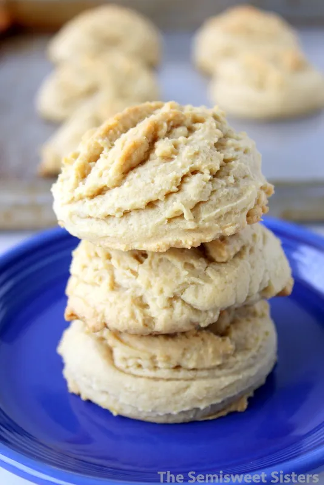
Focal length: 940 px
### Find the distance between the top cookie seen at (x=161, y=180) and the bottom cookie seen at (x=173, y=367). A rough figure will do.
Roughly 6 centimetres.

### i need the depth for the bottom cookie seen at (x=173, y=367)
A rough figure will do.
Roughly 27 centimetres.

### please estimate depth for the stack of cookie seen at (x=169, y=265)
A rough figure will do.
Roughly 26 centimetres.

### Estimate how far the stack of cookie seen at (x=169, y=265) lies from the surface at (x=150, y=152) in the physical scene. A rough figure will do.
Roughly 3 centimetres.

